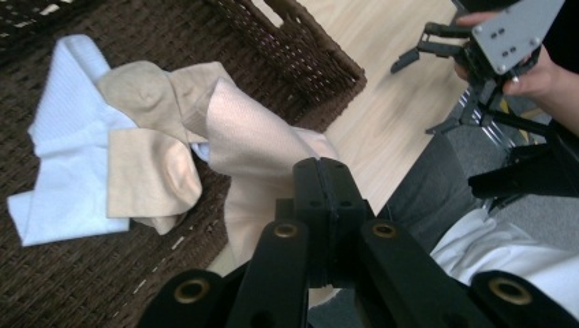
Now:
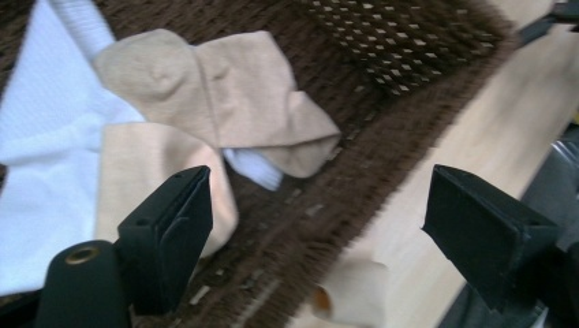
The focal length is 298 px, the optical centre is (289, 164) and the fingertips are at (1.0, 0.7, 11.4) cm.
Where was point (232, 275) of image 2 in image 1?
[199, 225]
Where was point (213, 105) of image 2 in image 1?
[183, 114]
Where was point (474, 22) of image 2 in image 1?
[343, 68]
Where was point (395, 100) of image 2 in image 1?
[313, 106]
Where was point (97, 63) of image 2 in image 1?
[100, 86]
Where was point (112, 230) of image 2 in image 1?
[119, 198]
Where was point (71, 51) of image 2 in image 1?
[82, 78]
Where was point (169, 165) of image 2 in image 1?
[155, 155]
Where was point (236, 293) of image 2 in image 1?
[202, 234]
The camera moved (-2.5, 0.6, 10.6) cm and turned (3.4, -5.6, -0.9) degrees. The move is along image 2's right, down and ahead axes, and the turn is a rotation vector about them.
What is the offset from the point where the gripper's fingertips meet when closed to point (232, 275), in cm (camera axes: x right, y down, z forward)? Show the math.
Match in image 1: (199, 225)
Lens distortion: small
With the camera's turn undone = (199, 225) rotated by (-3.4, 5.6, 0.9) degrees = (228, 241)
Parallax in y = 241 - 275 = -34 px
Pixels from centre = 241 - 164 = 77 px
Depth = (focal length · move down - pixels from centre · move ahead) / parallax = (298 · 0.6 - 77 · 10.6) / (-34) = (178.8 - 816.2) / (-34) = -637.4 / (-34) = 18.7 cm
Right of the camera = (x - centre x) · depth / focal length = (232 - 289) · 18.7 / 298 = -3.6 cm
Down from the camera = (y - centre y) · depth / focal length = (275 - 164) · 18.7 / 298 = 7.0 cm
Offset = (right, down, depth) - fingertips = (-3.6, 7.0, 18.7) - (1.0, 0.7, 11.4) = (-4.6, 6.3, 7.3) cm
Would closing now pinch that exact spot? no
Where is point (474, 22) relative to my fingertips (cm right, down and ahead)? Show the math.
Match in image 1: (343, 68)
Lens distortion: small
With the camera's turn undone = (343, 68) rotated by (-3.4, 5.6, 0.9) degrees = (374, 86)
Parallax in x = 374 - 474 = -100 px
Pixels from centre = 374 - 289 = 85 px
Depth = (focal length · move right - pixels from centre · move ahead) / parallax = (298 · (-2.5) - 85 · 10.6) / (-100) = (-745 - 901) / (-100) = -1646 / (-100) = 16.5 cm
Right of the camera ≈ 10.4 cm
Down from the camera ≈ -8.0 cm
Offset = (right, down, depth) - fingertips = (10.4, -8.0, 16.5) - (1.0, 0.7, 11.4) = (9.4, -8.7, 5.1) cm
Would closing now pinch that exact spot? no
